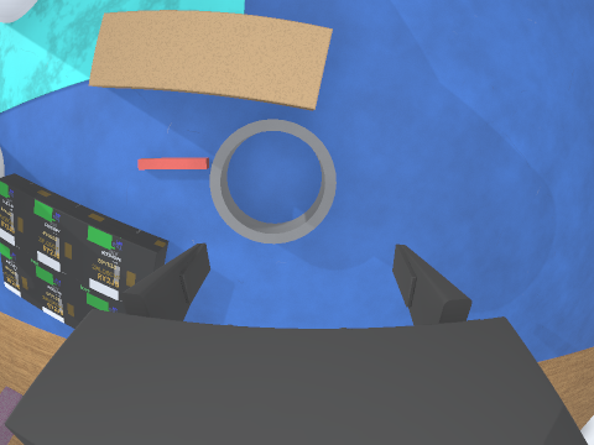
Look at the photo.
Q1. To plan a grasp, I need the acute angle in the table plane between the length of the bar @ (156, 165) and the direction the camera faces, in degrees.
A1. Roughly 84 degrees

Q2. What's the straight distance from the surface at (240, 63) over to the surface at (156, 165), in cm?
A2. Roughly 10.4 cm

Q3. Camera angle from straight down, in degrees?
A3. Roughly 19 degrees

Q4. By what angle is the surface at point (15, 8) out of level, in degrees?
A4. Roughly 89 degrees

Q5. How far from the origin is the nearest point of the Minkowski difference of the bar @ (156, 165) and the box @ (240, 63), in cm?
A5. Roughly 4.9 cm

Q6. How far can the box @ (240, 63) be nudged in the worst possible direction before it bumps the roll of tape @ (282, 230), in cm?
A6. Roughly 1.1 cm

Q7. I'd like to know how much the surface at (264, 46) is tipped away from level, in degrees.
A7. Roughly 0 degrees

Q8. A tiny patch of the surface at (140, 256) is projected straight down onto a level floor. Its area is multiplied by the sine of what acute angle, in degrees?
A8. Roughly 90 degrees

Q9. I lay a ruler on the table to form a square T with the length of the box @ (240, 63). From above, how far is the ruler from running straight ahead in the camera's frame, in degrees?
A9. Roughly 10 degrees

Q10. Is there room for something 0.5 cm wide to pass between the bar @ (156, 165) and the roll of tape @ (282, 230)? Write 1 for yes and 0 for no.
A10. 1

